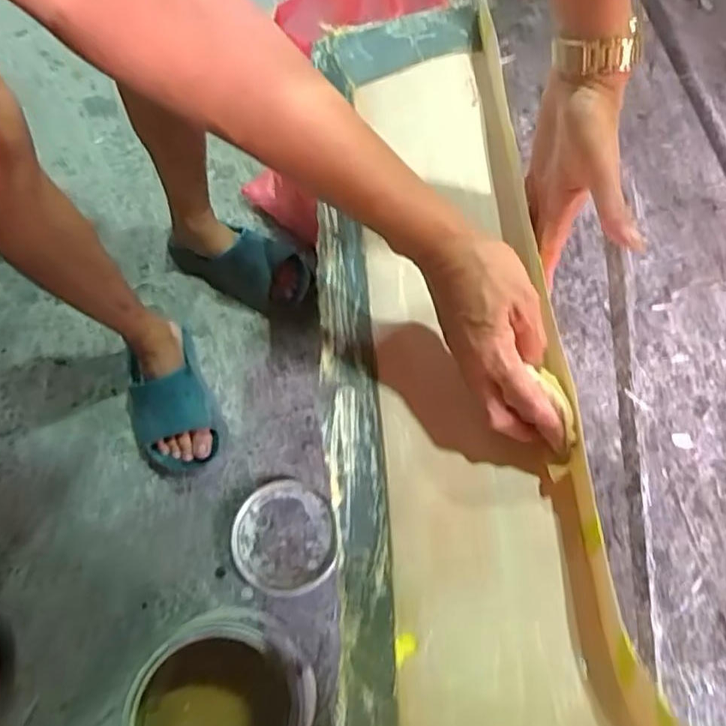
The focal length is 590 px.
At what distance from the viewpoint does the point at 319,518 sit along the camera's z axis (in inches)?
31.98

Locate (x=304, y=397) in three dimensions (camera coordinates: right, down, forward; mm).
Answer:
(-87, 53, 902)

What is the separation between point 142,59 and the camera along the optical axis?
292 mm

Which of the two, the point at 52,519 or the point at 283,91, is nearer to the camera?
the point at 283,91

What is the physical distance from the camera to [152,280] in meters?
1.007

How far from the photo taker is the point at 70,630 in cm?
75.6

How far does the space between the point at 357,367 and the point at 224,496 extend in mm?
466

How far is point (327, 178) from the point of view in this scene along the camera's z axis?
335 millimetres

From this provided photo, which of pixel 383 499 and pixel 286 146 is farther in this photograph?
pixel 383 499

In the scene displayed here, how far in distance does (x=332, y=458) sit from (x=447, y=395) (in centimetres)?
10.2

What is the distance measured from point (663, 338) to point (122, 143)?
103.2cm

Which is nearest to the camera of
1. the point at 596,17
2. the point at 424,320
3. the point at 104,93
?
the point at 596,17

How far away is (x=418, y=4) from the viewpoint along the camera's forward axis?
0.698 metres

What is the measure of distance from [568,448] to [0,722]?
28.42 inches

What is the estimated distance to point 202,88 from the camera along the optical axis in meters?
0.307

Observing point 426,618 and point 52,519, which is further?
point 52,519

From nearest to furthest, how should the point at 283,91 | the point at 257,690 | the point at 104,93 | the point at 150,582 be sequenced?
1. the point at 283,91
2. the point at 257,690
3. the point at 150,582
4. the point at 104,93

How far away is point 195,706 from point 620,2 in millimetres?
750

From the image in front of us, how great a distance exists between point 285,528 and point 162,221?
0.574 metres

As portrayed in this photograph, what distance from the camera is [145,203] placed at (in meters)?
1.076

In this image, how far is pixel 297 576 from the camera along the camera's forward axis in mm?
789

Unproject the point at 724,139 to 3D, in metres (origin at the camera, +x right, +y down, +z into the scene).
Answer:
(0.557, -0.345, 0.889)

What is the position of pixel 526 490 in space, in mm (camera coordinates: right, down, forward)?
(114, 88, 406)
